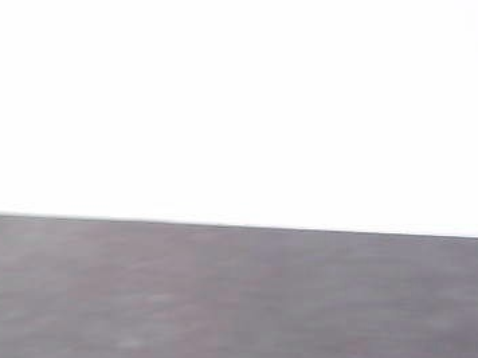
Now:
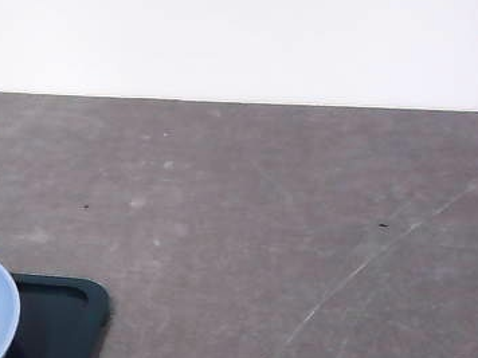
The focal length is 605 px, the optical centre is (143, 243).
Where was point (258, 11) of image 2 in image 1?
[238, 146]
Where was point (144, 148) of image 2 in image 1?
[134, 278]
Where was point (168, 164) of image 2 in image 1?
[158, 297]
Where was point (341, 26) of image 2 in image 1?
[314, 159]
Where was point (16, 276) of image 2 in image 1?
out of view
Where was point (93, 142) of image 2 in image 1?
[86, 273]
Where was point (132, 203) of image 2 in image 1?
[124, 344]
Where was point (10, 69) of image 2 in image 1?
[7, 193]
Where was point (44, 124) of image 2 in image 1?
[40, 251]
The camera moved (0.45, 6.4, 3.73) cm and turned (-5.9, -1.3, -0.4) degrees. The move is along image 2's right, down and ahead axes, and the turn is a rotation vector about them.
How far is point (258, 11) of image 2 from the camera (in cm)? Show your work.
In image 1: (238, 146)
Lens distortion: small
Corrected for the turn = (238, 146) rotated by (5.9, 1.3, 0.4) degrees = (255, 81)
Disparity in y = 81 − 11 = 70 px
Pixels from centre = 81 − 243 = -162 px
Depth = (focal length × move down − pixels from centre × move ahead) / disparity = (605 × 6.4 − (-162) × 3.73) / 70 = (3872 − (-604.26)) / 70 = 4476.26 / 70 = 63.9 cm
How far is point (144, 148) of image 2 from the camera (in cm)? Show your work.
In image 1: (134, 278)
Lens distortion: small
Corrected for the turn = (134, 278) rotated by (5.9, 1.3, 0.4) degrees = (148, 216)
Disparity in y = 216 − 148 = 68 px
Pixels from centre = 216 − 243 = -27 px
Depth = (focal length × move down − pixels from centre × move ahead) / disparity = (605 × 6.4 − (-27) × 3.73) / 68 = (3872 − (-100.71)) / 68 = 3972.71 / 68 = 58.4 cm
